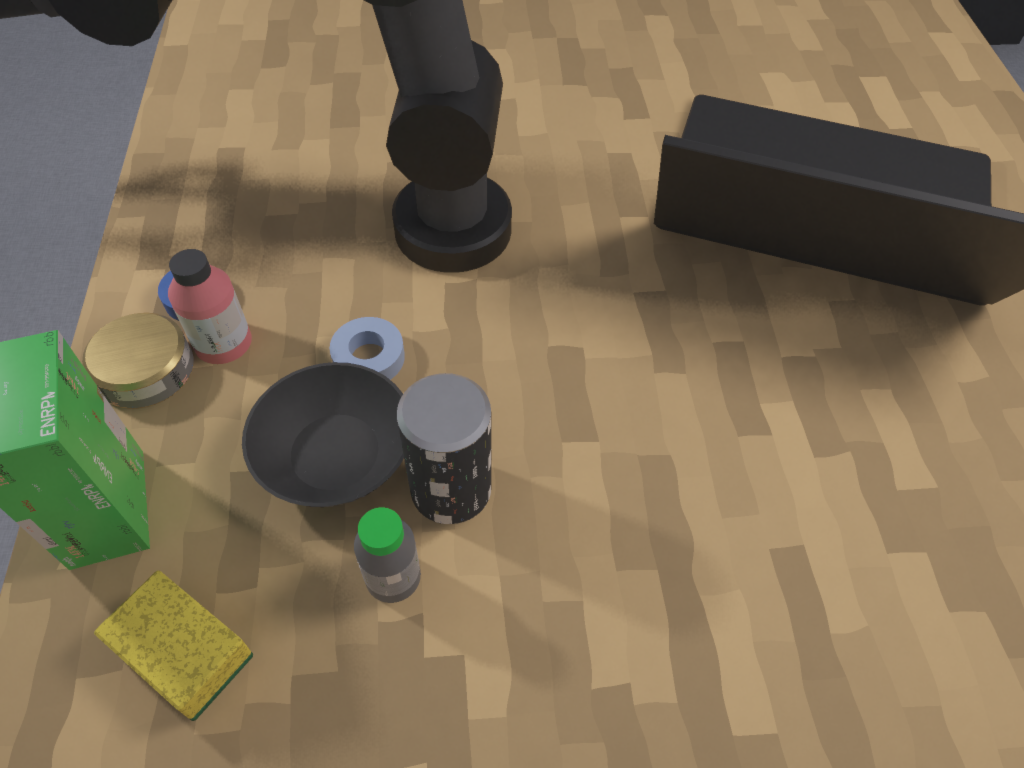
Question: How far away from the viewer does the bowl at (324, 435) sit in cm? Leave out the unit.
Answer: 69.2

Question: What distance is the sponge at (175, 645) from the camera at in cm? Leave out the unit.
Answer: 55.9

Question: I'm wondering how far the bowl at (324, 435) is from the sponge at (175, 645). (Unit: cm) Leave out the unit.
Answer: 20.3

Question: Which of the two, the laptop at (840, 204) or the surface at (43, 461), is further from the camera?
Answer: laptop at (840, 204)

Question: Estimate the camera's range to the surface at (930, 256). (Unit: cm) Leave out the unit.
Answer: 71.0

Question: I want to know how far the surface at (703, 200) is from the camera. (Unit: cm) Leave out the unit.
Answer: 73.4

